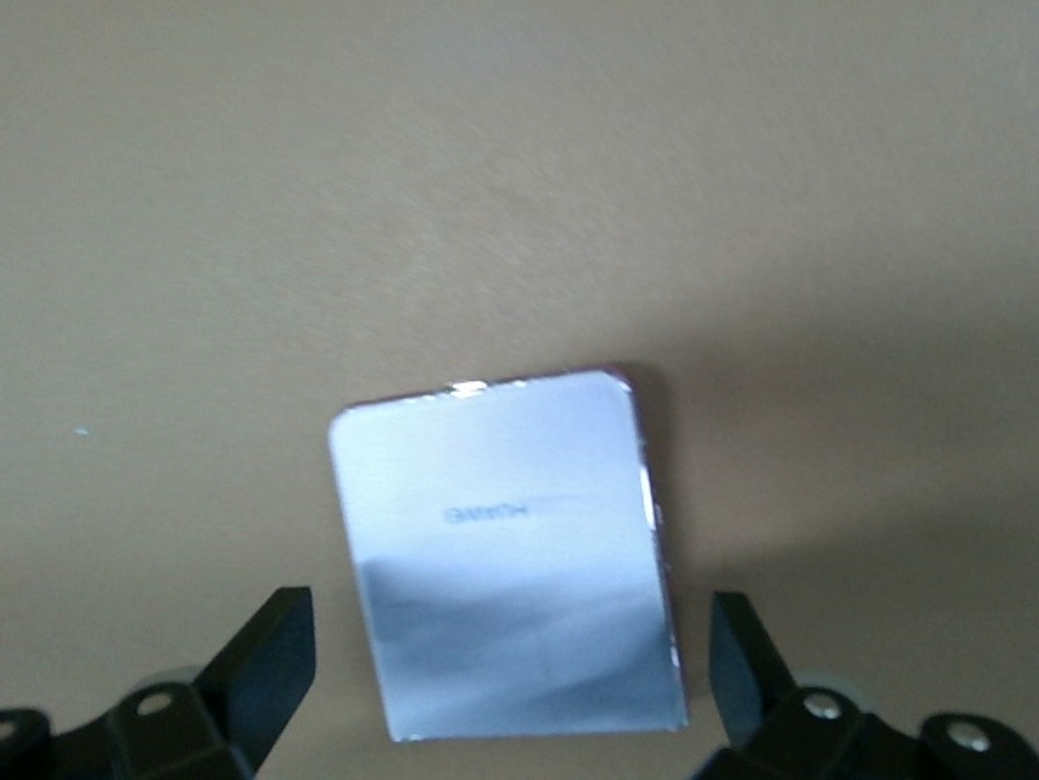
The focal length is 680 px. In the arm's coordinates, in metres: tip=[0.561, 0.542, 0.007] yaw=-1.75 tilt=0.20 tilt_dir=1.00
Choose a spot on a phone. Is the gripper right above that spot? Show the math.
Phone: at (506, 553)
Spot straight below the gripper: (523, 603)
Gap right in the image ≈ -0.003 m
Gap up in the image ≈ 0.013 m
Image right, in the arm's axes = (cos(yaw), sin(yaw)) = (cos(-1.75), sin(-1.75)) = (-0.178, -0.984)
Image up, in the arm's axes = (-sin(yaw), cos(yaw)) = (0.984, -0.178)
Move = gap right * image right + gap up * image up = -0.003 * (-0.178, -0.984) + 0.013 * (0.984, -0.178) = (0.013, 0.001) m
Goal = tip + move = (0.561, 0.542) + (0.013, 0.001) = (0.574, 0.543) m
Length of the move = sqrt(0.013^2 + 0.001^2) = 0.013 m
Lined up (within 0.02 m)? 0.013 < 0.02, so yes
